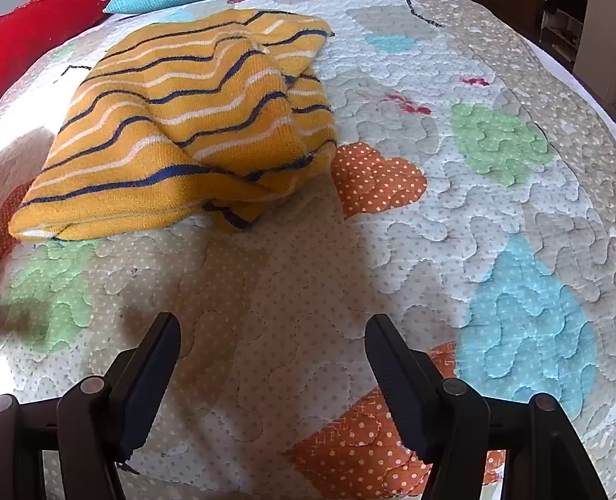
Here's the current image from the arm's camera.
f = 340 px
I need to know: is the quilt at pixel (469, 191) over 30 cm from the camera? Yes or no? No
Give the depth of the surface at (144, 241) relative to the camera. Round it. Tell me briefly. Approximately 18 cm.
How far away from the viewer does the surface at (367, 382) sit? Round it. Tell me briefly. It's about 13 cm away.
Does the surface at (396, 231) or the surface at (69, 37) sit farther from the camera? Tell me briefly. The surface at (69, 37) lies farther out.
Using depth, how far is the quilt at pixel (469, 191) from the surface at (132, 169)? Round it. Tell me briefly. Roughly 19 cm.
